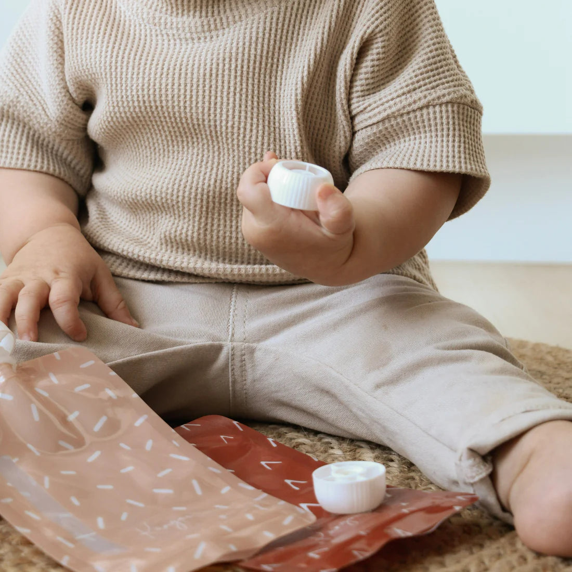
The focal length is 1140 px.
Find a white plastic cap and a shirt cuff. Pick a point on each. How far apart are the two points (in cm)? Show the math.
White plastic cap: pixel (350, 486), depth ≈ 76.7 cm
Shirt cuff: pixel (428, 147), depth ≈ 96.5 cm
Gap across the image ≈ 26.4 cm
Depth gap = 96.5 - 76.7 = 19.8 cm
Straight-line distance = sqrt(gap across the image^2 + depth gap^2) = sqrt(26.4^2 + 19.8^2) = 33.0 cm
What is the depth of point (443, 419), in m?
0.848
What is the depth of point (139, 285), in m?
1.065
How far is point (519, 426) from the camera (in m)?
0.789
